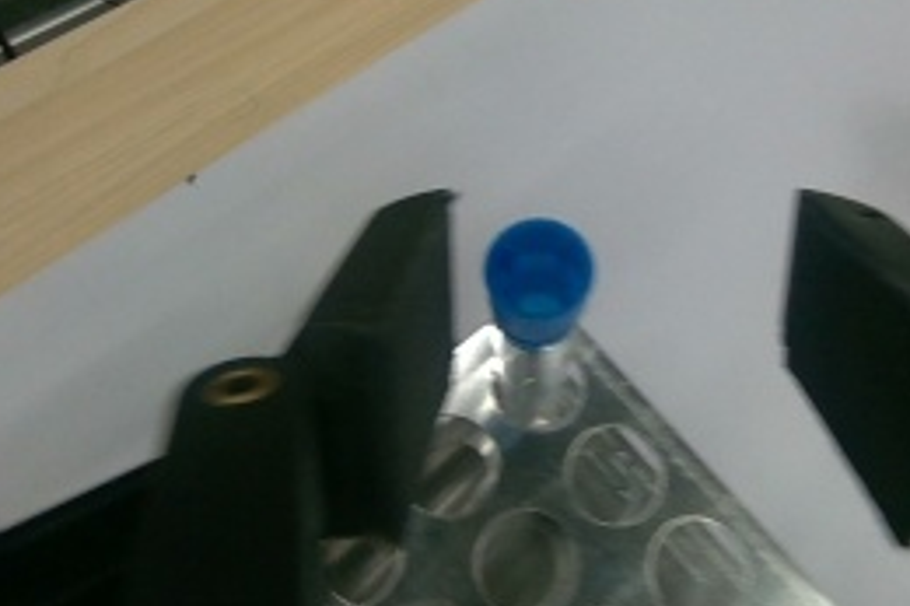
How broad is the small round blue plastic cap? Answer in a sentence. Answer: The small round blue plastic cap has a width of 0.6 inches.
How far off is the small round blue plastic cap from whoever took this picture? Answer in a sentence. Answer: The camera depth at the small round blue plastic cap is 4.4 inches.
